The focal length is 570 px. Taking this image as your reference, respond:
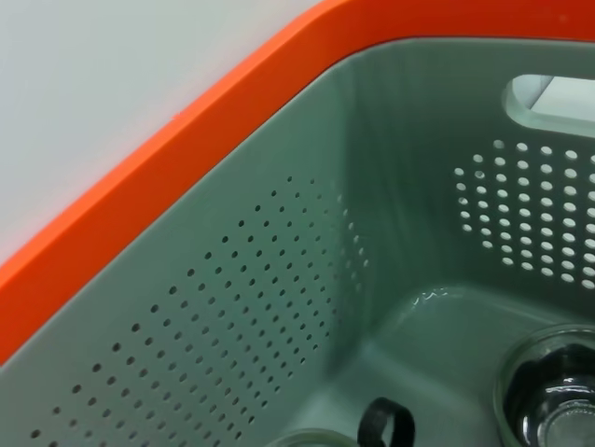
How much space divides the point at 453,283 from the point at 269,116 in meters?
0.170

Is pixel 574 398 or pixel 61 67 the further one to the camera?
pixel 574 398

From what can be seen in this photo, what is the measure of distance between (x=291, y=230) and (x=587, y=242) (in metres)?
0.135

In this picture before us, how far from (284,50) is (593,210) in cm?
14.8

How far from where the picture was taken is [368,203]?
29.6 centimetres

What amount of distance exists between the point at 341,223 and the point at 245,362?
8.4 cm

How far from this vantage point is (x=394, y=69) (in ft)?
0.814

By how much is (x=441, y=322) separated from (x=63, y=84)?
239 mm

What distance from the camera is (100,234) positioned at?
0.199m

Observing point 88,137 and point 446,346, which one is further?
point 446,346

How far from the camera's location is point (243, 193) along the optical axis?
0.238 metres

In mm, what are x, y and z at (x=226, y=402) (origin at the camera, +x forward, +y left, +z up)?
(276, 35, -87)

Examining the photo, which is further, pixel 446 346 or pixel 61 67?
pixel 446 346

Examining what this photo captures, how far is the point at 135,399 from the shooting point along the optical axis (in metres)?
0.234

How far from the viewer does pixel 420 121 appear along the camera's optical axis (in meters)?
0.264

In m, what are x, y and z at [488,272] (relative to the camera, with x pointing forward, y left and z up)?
(0.323, -0.107, -0.028)

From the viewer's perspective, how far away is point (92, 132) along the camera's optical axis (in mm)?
197

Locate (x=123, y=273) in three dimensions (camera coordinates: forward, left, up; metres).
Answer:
(0.210, 0.064, -0.019)

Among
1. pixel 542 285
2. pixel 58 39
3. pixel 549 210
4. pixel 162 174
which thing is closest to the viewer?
pixel 58 39

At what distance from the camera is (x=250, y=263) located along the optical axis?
0.837ft

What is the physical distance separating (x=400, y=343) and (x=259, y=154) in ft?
0.514

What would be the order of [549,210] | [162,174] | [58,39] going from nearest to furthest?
[58,39] → [162,174] → [549,210]

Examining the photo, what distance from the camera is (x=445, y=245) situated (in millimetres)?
322
